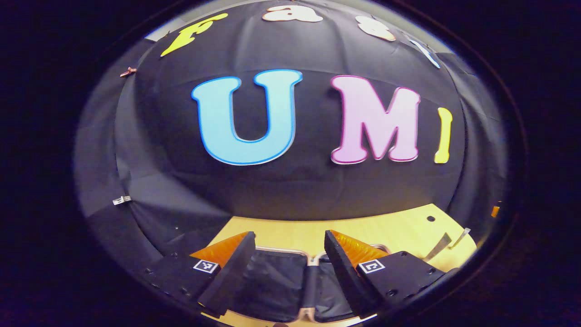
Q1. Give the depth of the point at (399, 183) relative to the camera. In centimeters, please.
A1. approx. 46.2 cm

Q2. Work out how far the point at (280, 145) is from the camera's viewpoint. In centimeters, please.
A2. approx. 39.9 cm

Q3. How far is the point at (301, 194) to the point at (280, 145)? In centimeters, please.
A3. approx. 21.5 cm

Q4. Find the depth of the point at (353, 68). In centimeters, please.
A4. approx. 31.0 cm

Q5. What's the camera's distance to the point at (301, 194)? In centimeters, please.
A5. approx. 50.0 cm

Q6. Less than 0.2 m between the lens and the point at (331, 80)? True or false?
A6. false

